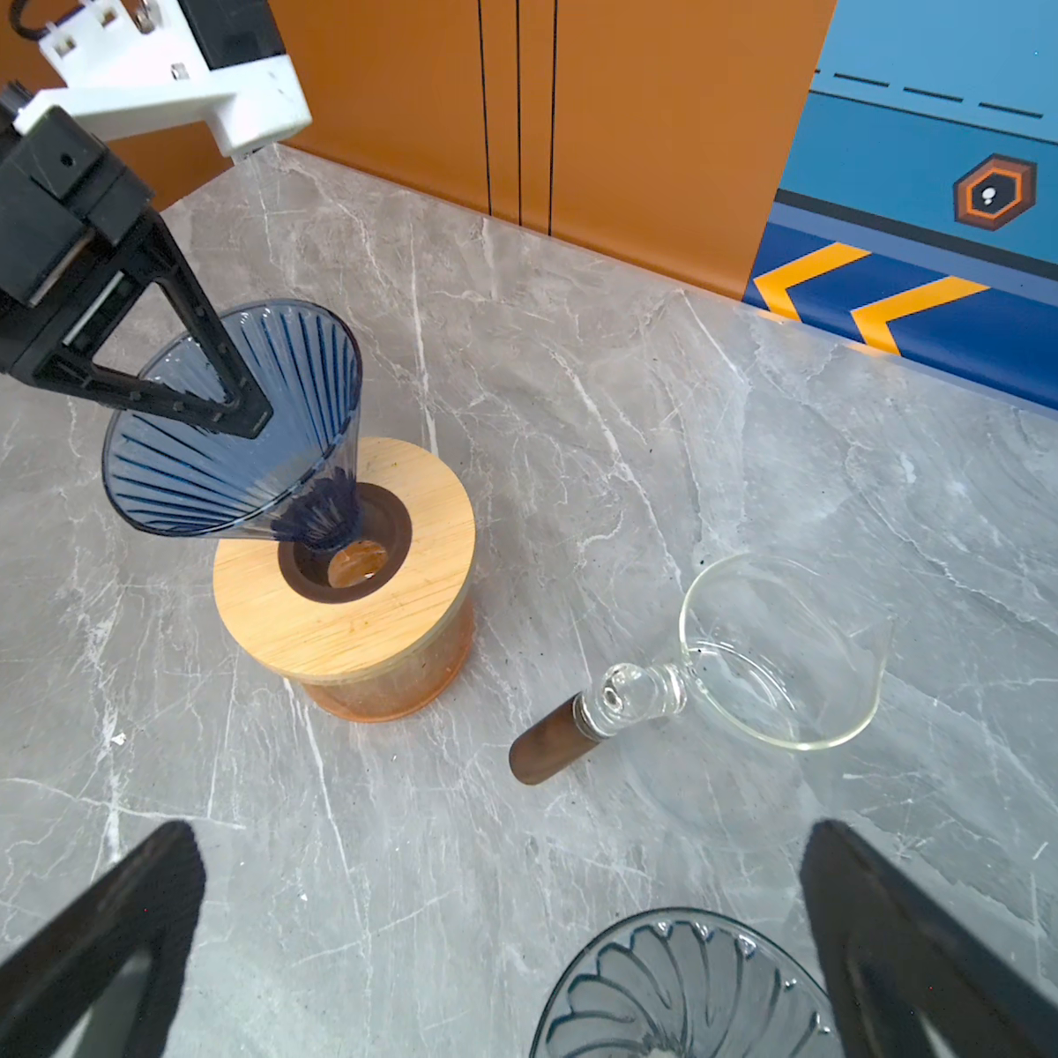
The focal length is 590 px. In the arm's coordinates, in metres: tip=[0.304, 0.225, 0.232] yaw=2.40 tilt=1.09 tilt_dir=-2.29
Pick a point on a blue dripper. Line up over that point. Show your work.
Blue dripper: at (192, 482)
Spot straight below the gripper: (525, 929)
Offset right in the picture ≈ -0.126 m
Offset up in the picture ≈ 0.135 m
Picture right, in the arm's axes = (cos(yaw), sin(yaw)) = (cos(2.40), sin(2.40)) = (-0.737, 0.675)
Picture up, in the arm's axes = (-sin(yaw), cos(yaw)) = (-0.675, -0.737)
Move = offset right * picture right + offset up * picture up = -0.126 * (-0.737, 0.675) + 0.135 * (-0.675, -0.737) = (0.002, -0.185) m
Goal = tip + move = (0.304, 0.225) + (0.002, -0.185) = (0.306, 0.040) m
Length of the move = sqrt(0.002^2 + (-0.185)^2) = 0.185 m
Lined up before the move (within 0.02 m)? 0.185 >= 0.02, so no
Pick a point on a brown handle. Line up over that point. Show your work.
Brown handle: at (557, 740)
Spot straight below the gripper: (525, 929)
Offset right in the picture ≈ 0.016 m
Offset up in the picture ≈ 0.058 m
Picture right, in the arm's axes = (cos(yaw), sin(yaw)) = (cos(2.40), sin(2.40)) = (-0.737, 0.675)
Picture up, in the arm's axes = (-sin(yaw), cos(yaw)) = (-0.675, -0.737)
Move = offset right * picture right + offset up * picture up = 0.016 * (-0.737, 0.675) + 0.058 * (-0.675, -0.737) = (-0.051, -0.032) m
Goal = tip + move = (0.304, 0.225) + (-0.051, -0.032) = (0.253, 0.193) m
Length of the move = sqrt((-0.051)^2 + (-0.032)^2) = 0.060 m
Lined up before the move (within 0.02 m)? 0.060 >= 0.02, so no
